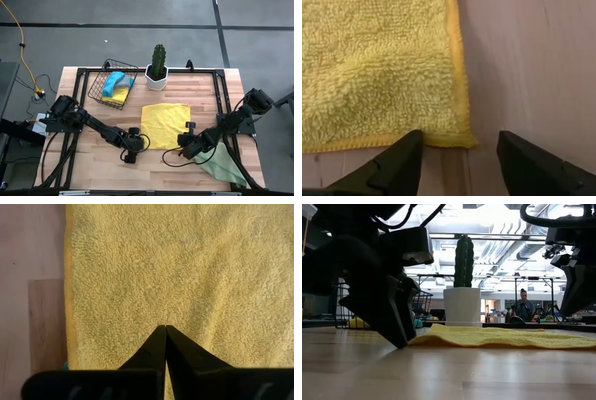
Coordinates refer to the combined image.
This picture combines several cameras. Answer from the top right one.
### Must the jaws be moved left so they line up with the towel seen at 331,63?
yes

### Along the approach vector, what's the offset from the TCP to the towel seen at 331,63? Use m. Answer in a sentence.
Only counting the approach direction, the towel seen at 331,63 is forward of the fingertip plane by 0.008 meters.

